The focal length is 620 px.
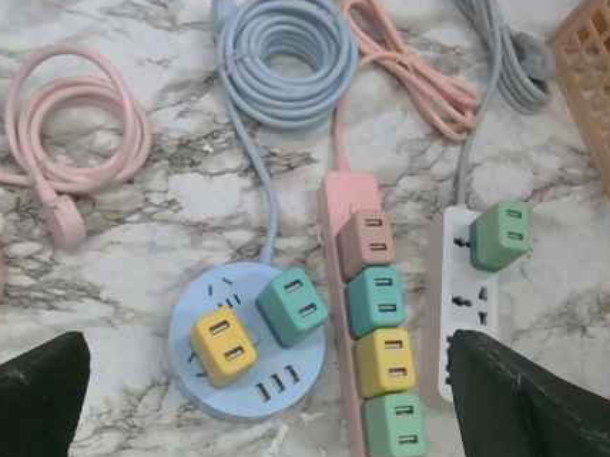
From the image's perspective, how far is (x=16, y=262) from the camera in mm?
424

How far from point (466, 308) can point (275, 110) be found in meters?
0.215

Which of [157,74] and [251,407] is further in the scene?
[157,74]

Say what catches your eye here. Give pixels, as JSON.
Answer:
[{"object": "blue round hub", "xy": [195, 302]}]

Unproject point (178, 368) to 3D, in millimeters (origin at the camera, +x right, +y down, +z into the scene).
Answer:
(-82, 91, 397)

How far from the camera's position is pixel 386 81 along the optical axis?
576 mm

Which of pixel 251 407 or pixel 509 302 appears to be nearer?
pixel 251 407

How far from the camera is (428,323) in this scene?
1.556 feet

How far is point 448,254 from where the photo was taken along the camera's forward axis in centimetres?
48.2

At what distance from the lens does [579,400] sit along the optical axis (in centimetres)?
9.8

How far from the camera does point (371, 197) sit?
1.620 feet

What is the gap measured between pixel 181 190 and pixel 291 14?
0.172 metres

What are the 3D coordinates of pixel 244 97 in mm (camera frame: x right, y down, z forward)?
(-49, -105, 504)

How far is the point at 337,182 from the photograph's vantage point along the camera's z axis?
0.489 meters

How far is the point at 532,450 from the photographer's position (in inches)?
3.88

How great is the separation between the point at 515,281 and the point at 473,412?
424 millimetres

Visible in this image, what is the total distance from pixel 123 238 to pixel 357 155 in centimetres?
20.8

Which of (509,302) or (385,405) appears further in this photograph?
(509,302)
